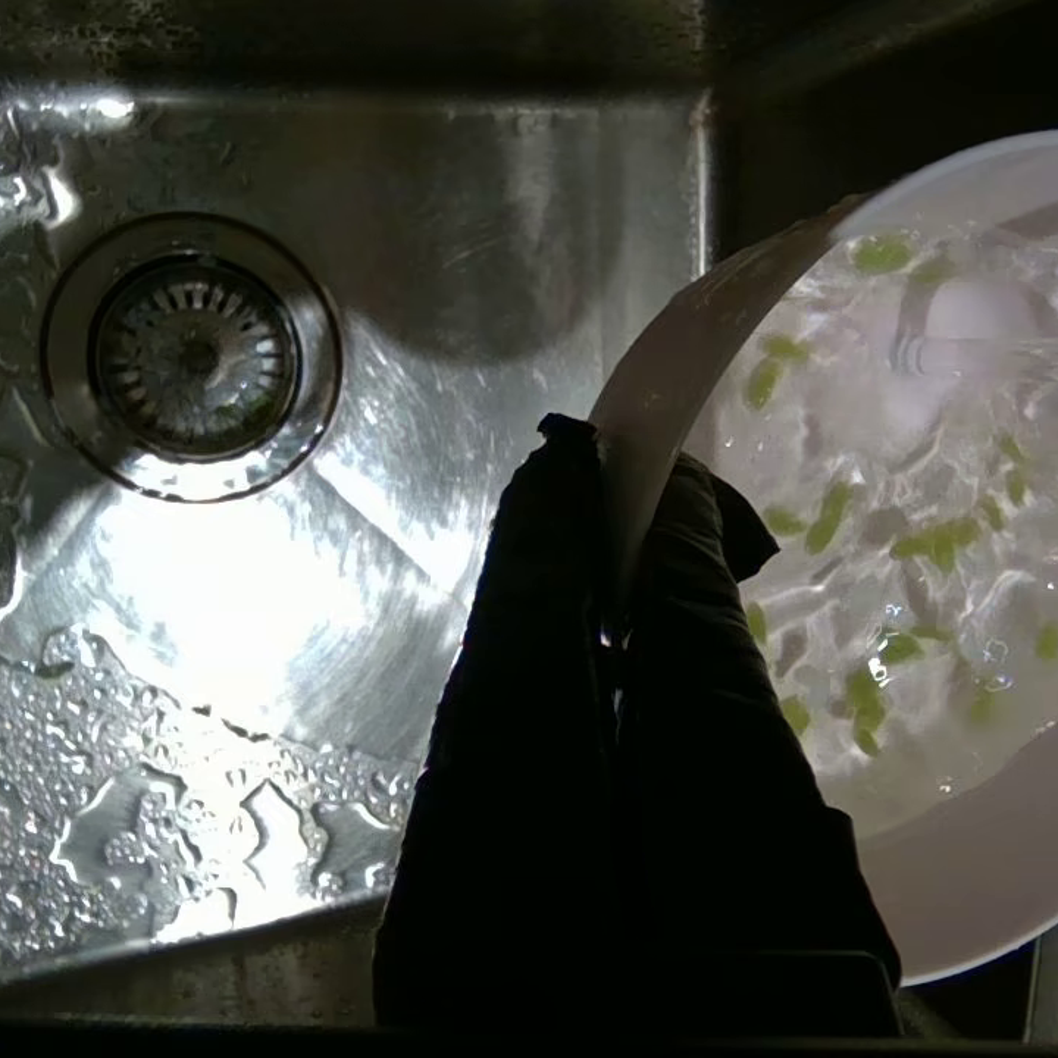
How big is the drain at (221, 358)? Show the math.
Real size ≈ 11.5 cm
Edge pixels: (43, 358), (338, 358)
Size in pixels = 338 - 43 = 295 px
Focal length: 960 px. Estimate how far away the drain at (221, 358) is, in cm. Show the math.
Distance from the camera = focal length × real size / size in pixels = 960 × 11.5 / 295 = 37.4 cm
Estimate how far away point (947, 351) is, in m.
0.171
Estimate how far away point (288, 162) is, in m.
0.382
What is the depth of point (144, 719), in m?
0.417
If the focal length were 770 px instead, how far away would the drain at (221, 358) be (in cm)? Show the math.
Distance from the camera = focal length × real size / size in pixels = 770 × 11.5 / 295 = 30.0 cm
